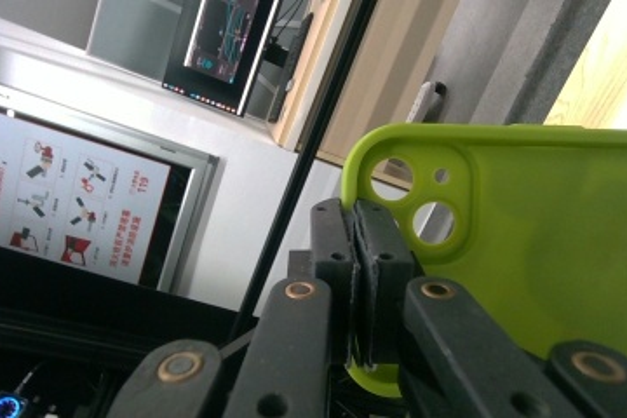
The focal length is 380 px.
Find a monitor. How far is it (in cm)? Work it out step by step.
Location: (225, 26)
Edge pixels: (176, 32), (260, 59)
Size in pixels = √((260 − 176)² + (59 − 32)²) = 88 px
Physical size ≈ 36.1 cm
Depth = focal length × physical size ÷ size in pixels = 380 × 36.1 ÷ 88 = 155.9 cm
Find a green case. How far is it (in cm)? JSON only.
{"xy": [558, 249], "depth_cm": 9.9}
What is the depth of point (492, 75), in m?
1.551
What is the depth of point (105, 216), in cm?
128.1
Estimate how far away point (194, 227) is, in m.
1.346
